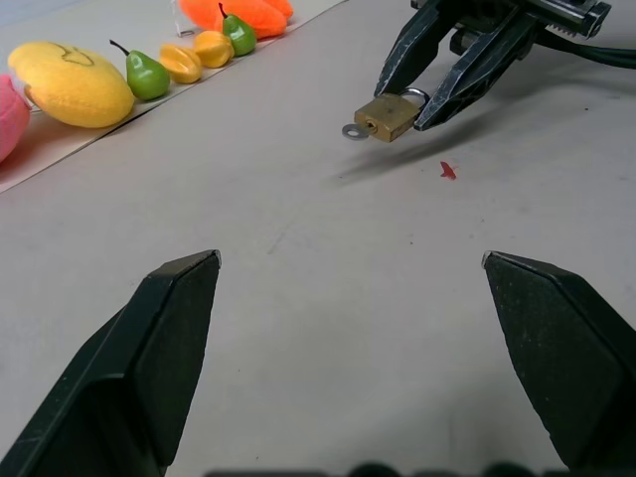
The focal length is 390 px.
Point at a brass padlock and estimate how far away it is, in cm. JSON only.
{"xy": [390, 114], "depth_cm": 18.3}
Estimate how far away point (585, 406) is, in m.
0.066
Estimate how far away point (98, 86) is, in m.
0.262
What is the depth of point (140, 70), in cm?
29.0
